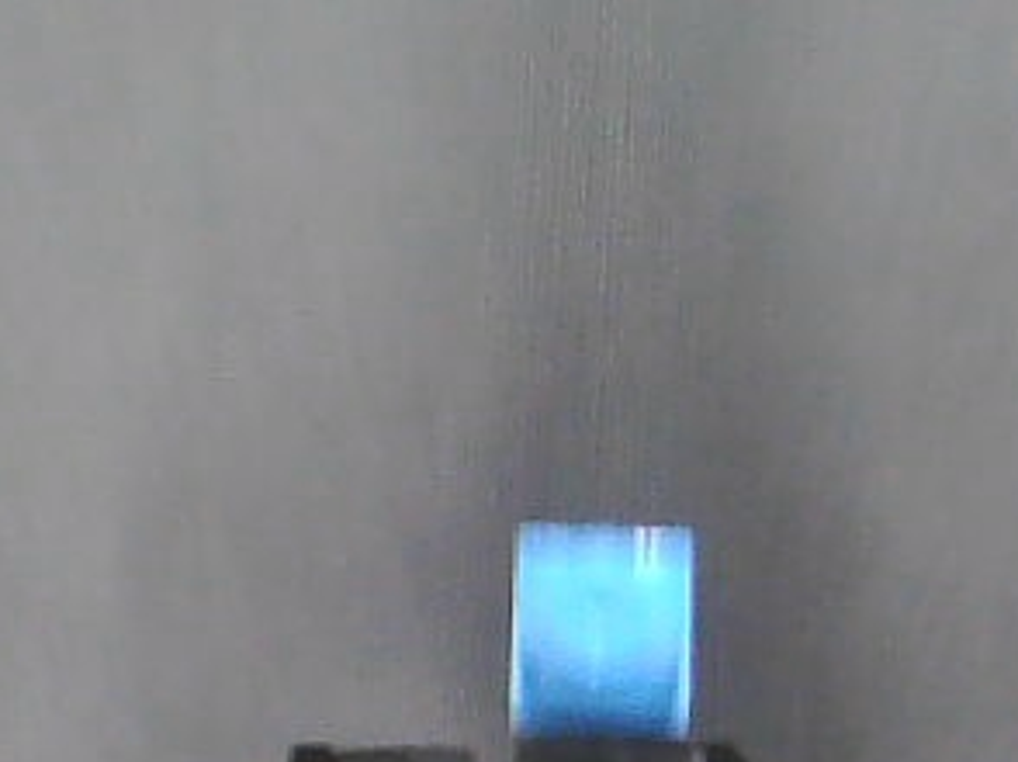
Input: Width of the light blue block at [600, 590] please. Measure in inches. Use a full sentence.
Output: From the image, the width of the light blue block at [600, 590] is estimated at 0.5 in.
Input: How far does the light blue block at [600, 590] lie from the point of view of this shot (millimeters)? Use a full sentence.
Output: The light blue block at [600, 590] sits 116 mm from the camera.
